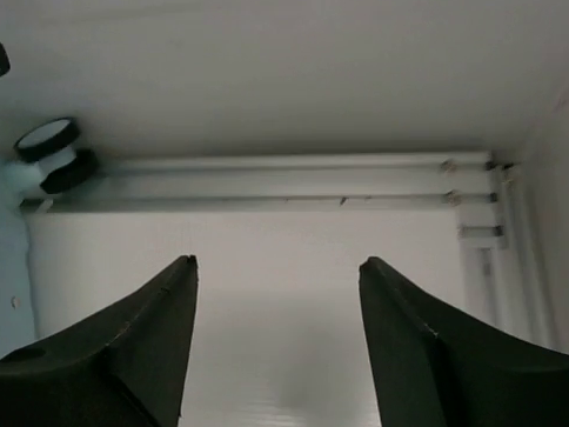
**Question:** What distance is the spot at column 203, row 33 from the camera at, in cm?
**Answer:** It's roughly 31.2 cm from the lens.

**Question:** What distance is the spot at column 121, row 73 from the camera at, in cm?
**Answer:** It's roughly 35.3 cm from the lens.

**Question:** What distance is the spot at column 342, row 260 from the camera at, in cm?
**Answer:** It's roughly 37.9 cm from the lens.

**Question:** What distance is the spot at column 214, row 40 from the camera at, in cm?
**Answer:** It's roughly 31.8 cm from the lens.

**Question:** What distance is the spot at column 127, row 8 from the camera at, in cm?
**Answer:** It's roughly 29.5 cm from the lens.

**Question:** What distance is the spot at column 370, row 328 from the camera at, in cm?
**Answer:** It's roughly 13.4 cm from the lens.

